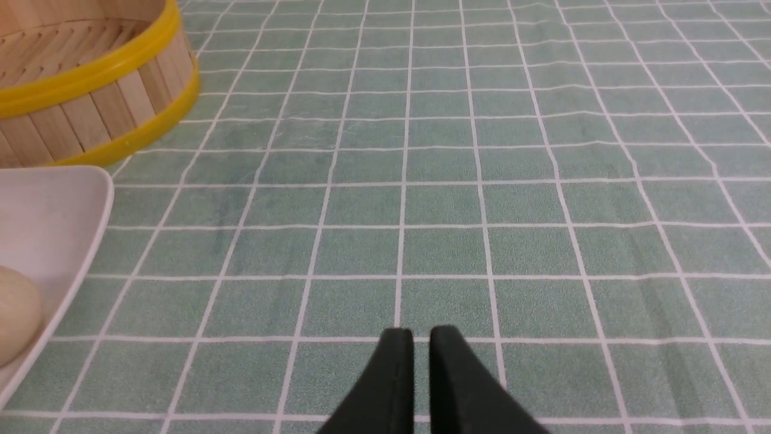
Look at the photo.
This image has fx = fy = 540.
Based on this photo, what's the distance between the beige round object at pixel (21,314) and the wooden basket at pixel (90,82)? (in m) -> 0.167 metres
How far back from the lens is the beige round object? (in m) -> 0.246 metres
